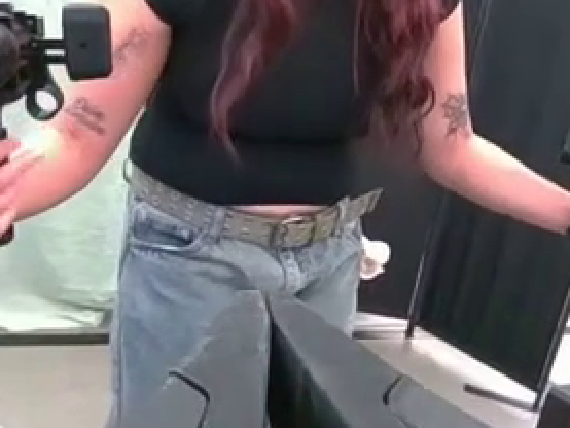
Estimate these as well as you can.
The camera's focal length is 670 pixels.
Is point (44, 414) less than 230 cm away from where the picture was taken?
Yes.
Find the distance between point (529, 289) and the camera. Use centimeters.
239.2 cm from the camera.
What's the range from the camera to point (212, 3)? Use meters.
About 0.655 m.
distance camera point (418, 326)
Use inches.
It's 110.3 in away.
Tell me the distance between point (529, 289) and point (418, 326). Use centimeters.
It's about 53.9 cm.
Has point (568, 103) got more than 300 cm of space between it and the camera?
No.
